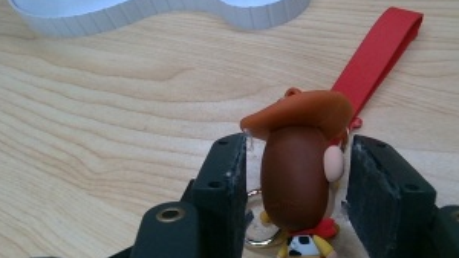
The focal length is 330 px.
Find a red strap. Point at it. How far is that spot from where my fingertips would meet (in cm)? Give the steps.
Where the fingertips would meet: at (298, 170), depth ≈ 11.2 cm
Red strap: at (395, 29), depth ≈ 15.6 cm
Forward = object depth − fingertip depth = 15.6 − 11.2 = 4.4 cm
Right of the fingertips ≈ 4.9 cm
Down from the fingertips ≈ -6.4 cm
Total distance = √(forward² + right² + down²) = √(4.4² + 4.9² + (-6.4)²) = 9.2 cm
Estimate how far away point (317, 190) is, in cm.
8.8
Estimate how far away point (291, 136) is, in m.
0.09
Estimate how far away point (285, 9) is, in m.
0.19
